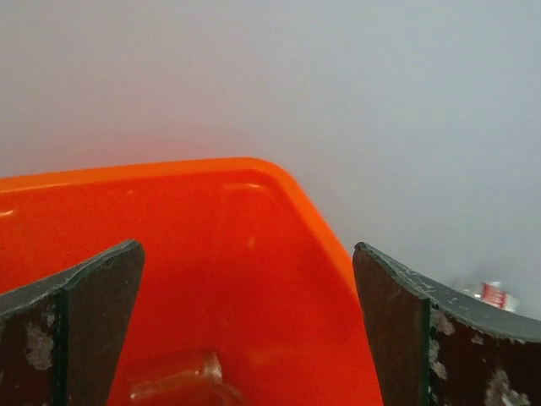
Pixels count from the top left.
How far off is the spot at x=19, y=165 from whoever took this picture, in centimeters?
about 34.2 cm

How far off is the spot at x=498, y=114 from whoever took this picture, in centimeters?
about 48.1 cm

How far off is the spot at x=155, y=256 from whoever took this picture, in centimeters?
about 37.3 cm

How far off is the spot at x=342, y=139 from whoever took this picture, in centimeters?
about 43.4 cm

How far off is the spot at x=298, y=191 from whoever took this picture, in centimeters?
about 34.3 cm

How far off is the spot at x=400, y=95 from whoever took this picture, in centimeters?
about 41.5 cm

